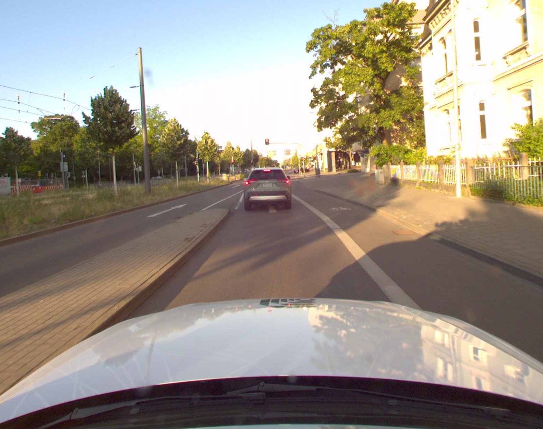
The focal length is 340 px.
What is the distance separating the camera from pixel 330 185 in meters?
26.0

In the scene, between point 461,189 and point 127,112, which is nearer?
point 461,189

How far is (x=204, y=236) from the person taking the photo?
7.81 m

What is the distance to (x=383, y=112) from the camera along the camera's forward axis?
83.2ft

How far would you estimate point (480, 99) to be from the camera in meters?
15.3

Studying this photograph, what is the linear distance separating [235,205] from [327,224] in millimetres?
6989

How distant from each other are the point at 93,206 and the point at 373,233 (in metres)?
13.0

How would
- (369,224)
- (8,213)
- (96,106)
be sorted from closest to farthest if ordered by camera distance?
(369,224) < (8,213) < (96,106)

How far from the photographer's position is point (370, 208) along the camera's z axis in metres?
12.2

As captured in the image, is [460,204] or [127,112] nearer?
[460,204]

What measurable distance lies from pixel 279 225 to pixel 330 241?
100 inches

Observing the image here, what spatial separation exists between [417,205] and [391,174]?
11158mm

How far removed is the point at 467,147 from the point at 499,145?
53.0 inches

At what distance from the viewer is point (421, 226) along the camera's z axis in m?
7.94

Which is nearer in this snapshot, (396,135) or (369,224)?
(369,224)

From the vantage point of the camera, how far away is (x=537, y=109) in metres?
12.7

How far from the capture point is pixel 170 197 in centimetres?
2074

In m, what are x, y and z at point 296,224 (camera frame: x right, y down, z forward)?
(0.71, 0.24, 9.64)

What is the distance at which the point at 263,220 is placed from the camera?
10626mm

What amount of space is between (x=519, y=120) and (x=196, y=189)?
74.0ft

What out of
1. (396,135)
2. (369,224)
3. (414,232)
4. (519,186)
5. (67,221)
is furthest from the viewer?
(396,135)

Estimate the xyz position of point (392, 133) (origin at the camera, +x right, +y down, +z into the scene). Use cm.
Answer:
(1143, -753, 3081)

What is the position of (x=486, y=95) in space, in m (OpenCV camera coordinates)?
(10.24, -5.56, 15.23)
